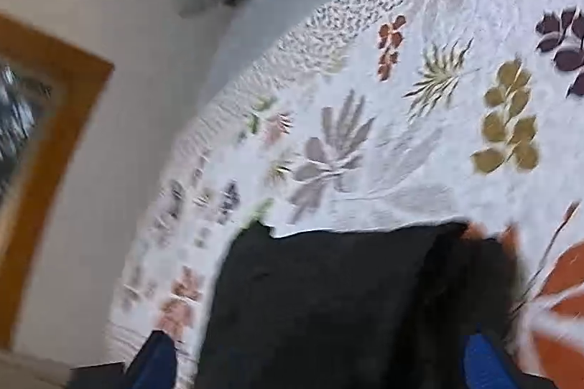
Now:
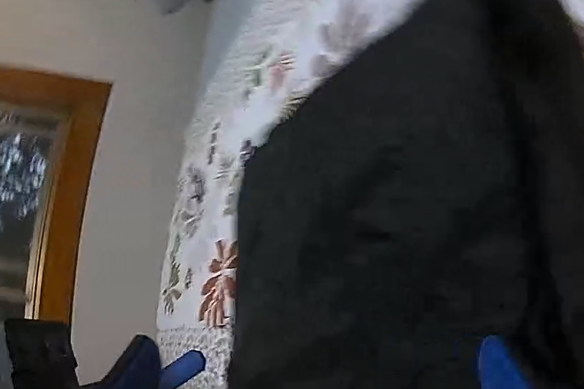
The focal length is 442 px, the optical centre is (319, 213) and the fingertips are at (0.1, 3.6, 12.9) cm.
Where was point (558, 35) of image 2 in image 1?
[474, 293]
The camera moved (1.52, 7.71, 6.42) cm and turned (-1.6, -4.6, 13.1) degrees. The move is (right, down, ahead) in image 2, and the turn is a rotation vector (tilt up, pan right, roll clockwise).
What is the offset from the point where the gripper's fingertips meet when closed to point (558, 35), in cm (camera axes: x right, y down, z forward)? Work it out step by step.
Match in image 1: (474, 293)
Lens distortion: too large to triangulate
Depth ≈ 15.4 cm
Right of the camera ≈ 10.0 cm
Down from the camera ≈ -7.4 cm
From the fingertips = (right, down, depth) − fingertips = (10.0, -7.4, 15.4) − (0.1, 3.6, 12.9) = (9.9, -11.0, 2.5) cm
Between the fingers? no
